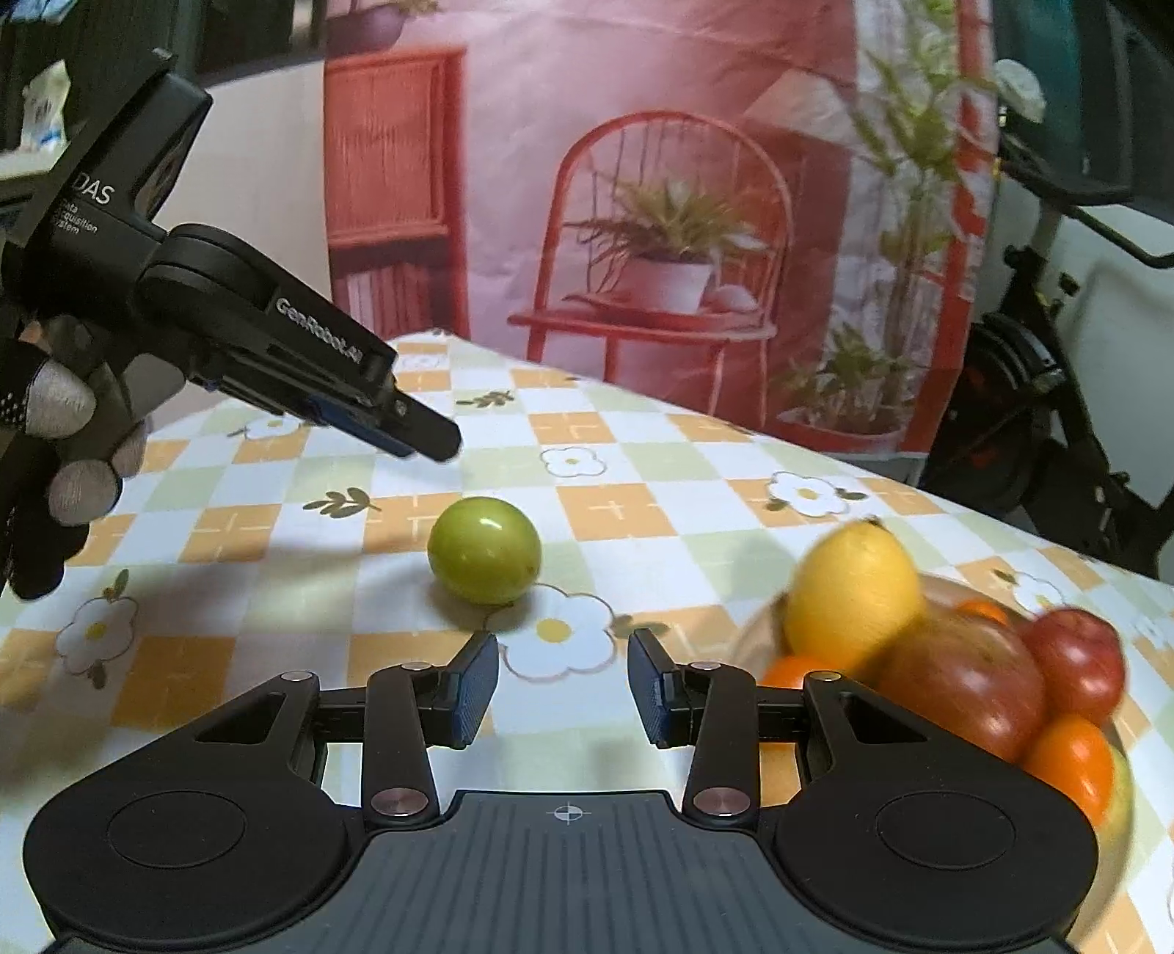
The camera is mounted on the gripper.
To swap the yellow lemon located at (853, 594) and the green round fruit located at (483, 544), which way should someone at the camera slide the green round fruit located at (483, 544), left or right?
Right.
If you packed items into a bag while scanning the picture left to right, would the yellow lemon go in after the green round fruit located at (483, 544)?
Yes.
